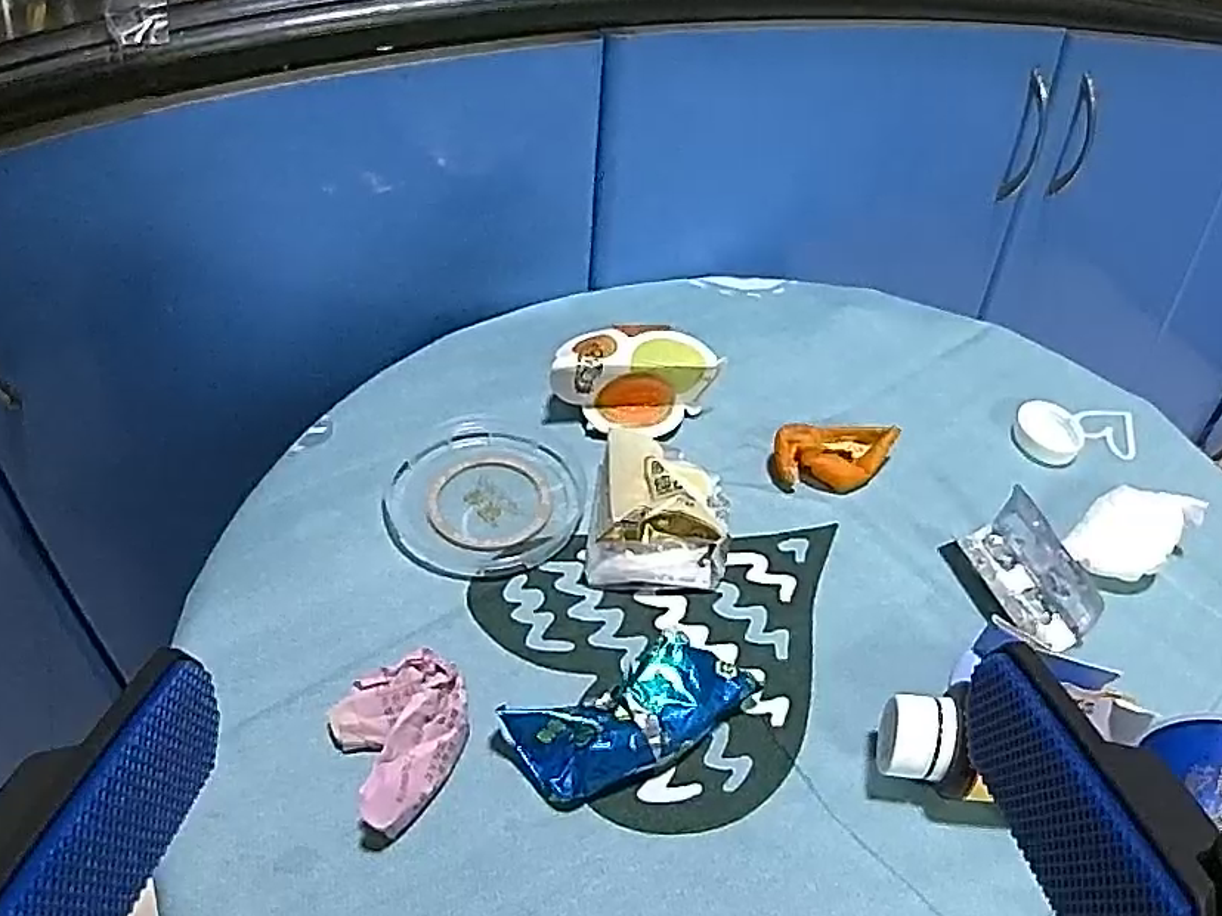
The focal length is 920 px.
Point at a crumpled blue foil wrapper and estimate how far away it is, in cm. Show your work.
Location: (624, 720)
Edge pixels: (520, 769), (735, 666)
Size in the image = √((735 - 520)² + (769 - 666)²) = 238 px
True size ≈ 8.5 cm
Distance = focal length · true size / size in the image = 920 · 8.5 / 238 = 32.9 cm
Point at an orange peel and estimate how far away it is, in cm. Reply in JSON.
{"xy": [834, 454], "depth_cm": 41.4}
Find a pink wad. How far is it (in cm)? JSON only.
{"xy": [405, 730], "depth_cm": 28.9}
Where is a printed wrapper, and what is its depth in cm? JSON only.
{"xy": [634, 365], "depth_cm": 42.3}
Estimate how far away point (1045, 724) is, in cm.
8.9
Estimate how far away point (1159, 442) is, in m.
0.456
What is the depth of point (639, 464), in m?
0.384
